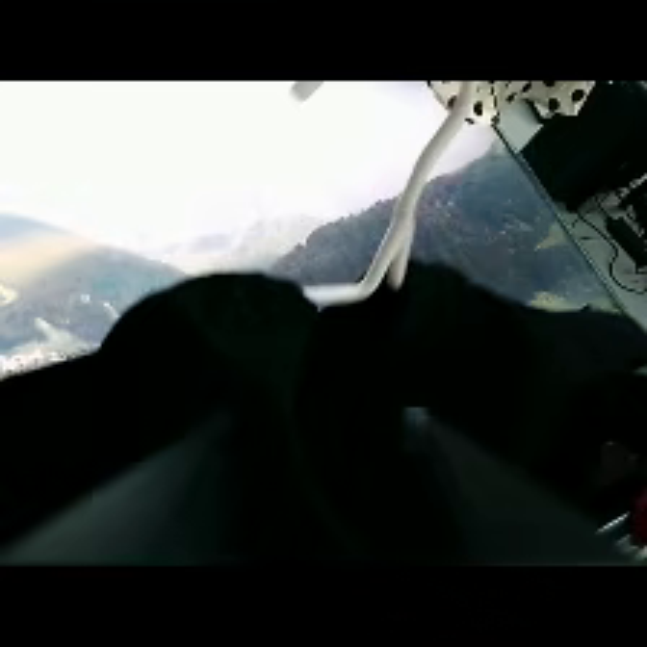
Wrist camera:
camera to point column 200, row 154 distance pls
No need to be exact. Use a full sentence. From the viewpoint of this photo, point column 200, row 154 is 91 cm away.
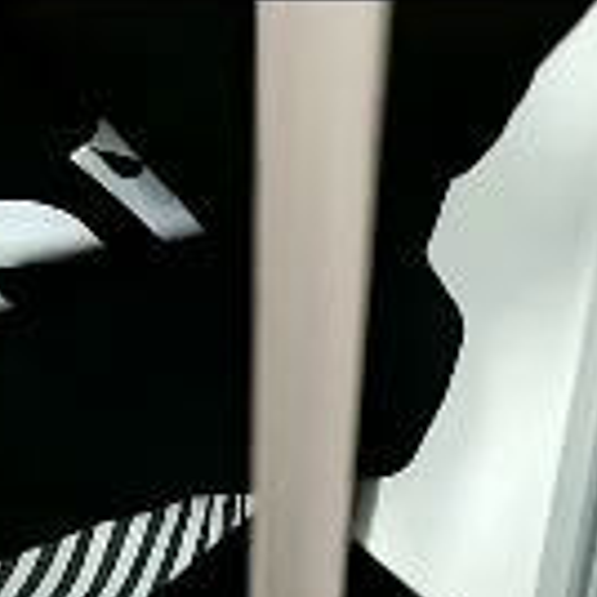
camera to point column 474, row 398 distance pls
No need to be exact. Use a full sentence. From the viewpoint of this photo, point column 474, row 398 is 35 cm away.
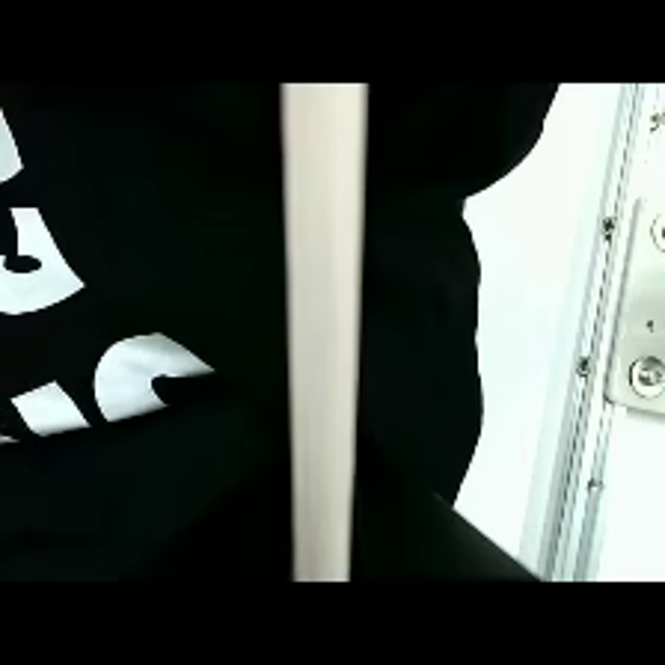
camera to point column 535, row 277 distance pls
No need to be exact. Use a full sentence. From the viewpoint of this photo, point column 535, row 277 is 34 cm away.
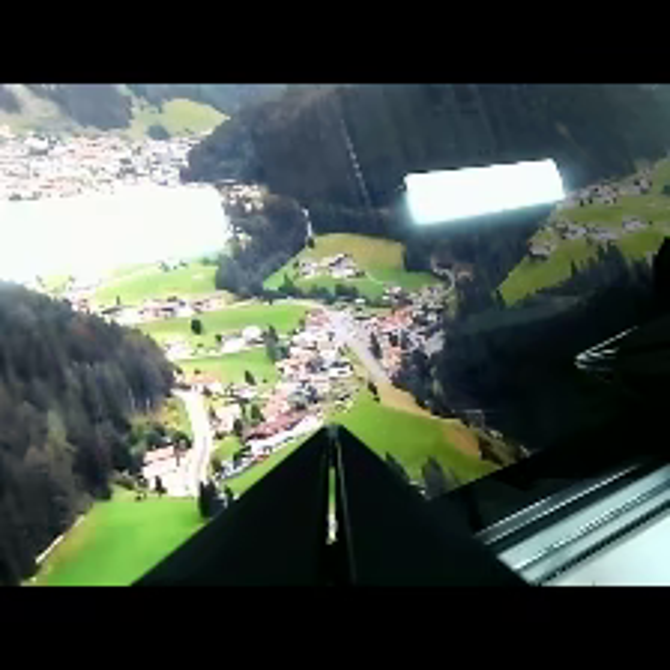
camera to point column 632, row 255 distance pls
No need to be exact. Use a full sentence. From the viewpoint of this photo, point column 632, row 255 is 76 cm away.
